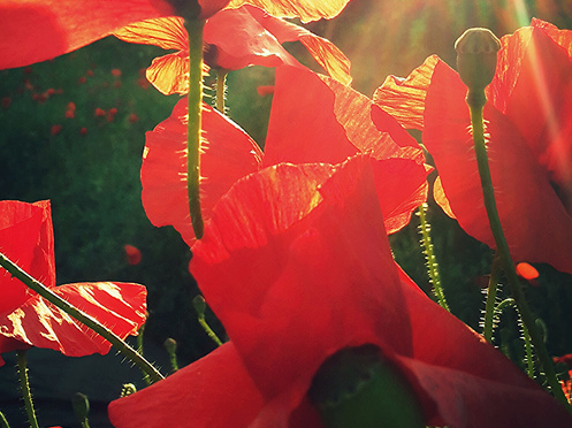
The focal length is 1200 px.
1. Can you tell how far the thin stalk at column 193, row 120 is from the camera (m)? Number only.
0.191
